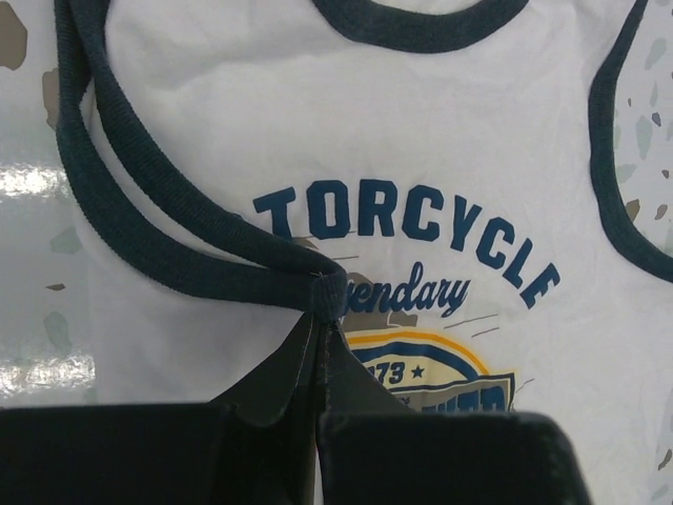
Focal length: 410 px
Input: When you look at this picture and think about how far things are from the camera, which would you say is nearer, pixel (429, 154) or pixel (236, 181)? Reply in plain English.
Output: For pixel (429, 154) versus pixel (236, 181), closer to the camera is pixel (236, 181).
Input: What's the depth of pixel (95, 363) in this frame? (in centimeters) Reply in plain English.
Output: From where the picture was taken, pixel (95, 363) is about 15.9 centimeters away.
Input: Let me know the depth of pixel (328, 244). (in centimeters) Reply in plain English.
Output: The picture puts pixel (328, 244) at a depth of 18.7 centimeters.
Input: Which one is more in the foreground, pixel (486, 255) or pixel (85, 64)? Reply in plain English.
Output: Weighing pixel (486, 255) against pixel (85, 64) for camera distance, the nearer is pixel (85, 64).
Input: Is distance camera to pixel (389, 328) smaller than 40 centimeters?
Output: yep
